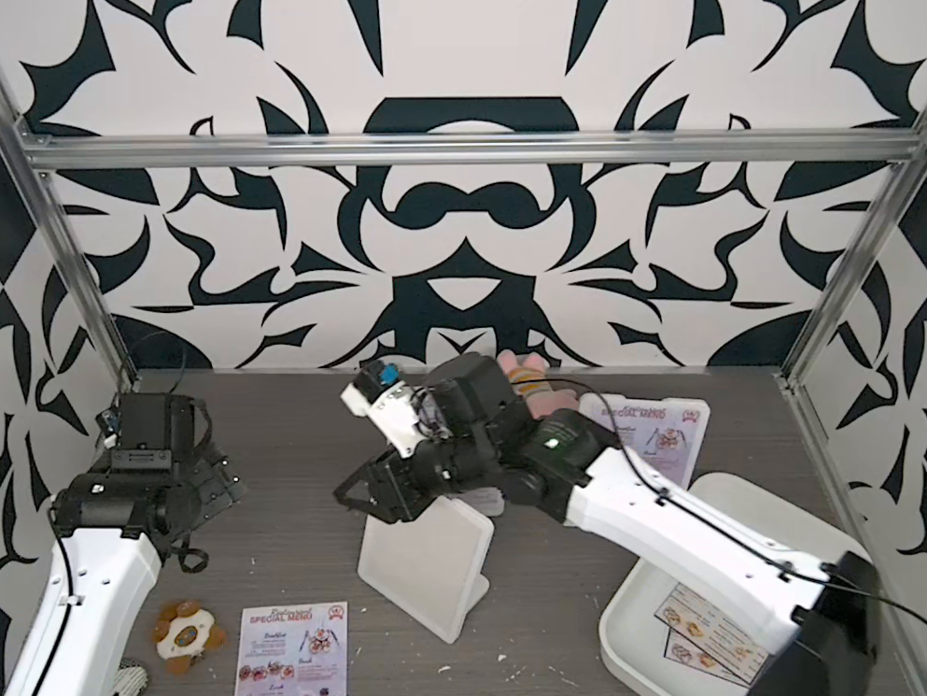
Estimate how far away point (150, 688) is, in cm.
88.3
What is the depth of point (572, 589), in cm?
97.4
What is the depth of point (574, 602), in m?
0.96
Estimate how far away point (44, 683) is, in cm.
43.6
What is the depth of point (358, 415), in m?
0.68
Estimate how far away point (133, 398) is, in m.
0.59
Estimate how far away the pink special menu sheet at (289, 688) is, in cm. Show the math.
Opposite edges: (232, 688), (346, 688)
Physical span ≈ 14.3 cm
Span in pixels = 346 − 232 = 114 px
Focal length ≈ 710 px
Distance from the camera = focal length × physical span / span in pixels = 710 × 14.3 / 114 = 89.1 cm
